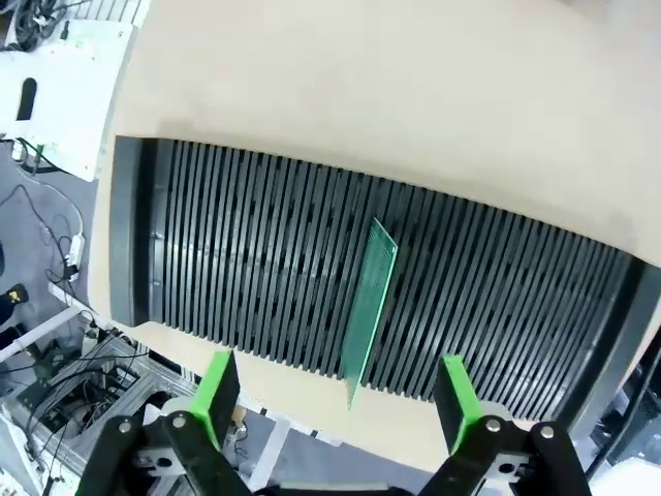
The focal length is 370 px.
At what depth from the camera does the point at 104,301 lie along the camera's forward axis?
378mm

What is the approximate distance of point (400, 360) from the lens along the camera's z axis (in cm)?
30.0

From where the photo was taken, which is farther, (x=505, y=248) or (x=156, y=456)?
(x=505, y=248)

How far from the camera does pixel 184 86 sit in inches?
11.52

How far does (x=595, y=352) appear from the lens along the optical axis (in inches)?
10.37

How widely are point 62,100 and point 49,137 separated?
0.07 meters

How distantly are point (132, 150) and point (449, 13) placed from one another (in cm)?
28.3

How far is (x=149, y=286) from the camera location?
0.33m

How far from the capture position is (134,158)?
0.27 m

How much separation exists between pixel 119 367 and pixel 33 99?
135.0cm

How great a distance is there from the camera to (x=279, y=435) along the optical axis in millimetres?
1400

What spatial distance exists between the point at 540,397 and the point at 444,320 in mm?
131

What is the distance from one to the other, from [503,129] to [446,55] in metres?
0.07

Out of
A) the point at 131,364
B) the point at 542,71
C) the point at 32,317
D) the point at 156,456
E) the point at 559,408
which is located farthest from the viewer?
the point at 32,317

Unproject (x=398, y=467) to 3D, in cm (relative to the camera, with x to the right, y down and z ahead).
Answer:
(30.4, 95.4, 147.1)

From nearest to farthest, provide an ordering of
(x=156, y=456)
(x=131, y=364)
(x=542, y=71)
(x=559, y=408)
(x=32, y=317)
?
(x=156, y=456)
(x=542, y=71)
(x=559, y=408)
(x=131, y=364)
(x=32, y=317)

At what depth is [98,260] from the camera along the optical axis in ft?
1.19

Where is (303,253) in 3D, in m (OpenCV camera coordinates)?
(-0.022, -0.003, 0.296)

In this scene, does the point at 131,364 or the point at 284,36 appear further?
the point at 131,364

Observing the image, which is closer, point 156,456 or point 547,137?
point 156,456

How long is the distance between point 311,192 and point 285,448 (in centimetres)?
160.5

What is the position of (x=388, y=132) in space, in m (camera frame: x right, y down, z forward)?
(0.045, -0.098, 0.277)

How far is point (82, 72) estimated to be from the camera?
411 mm
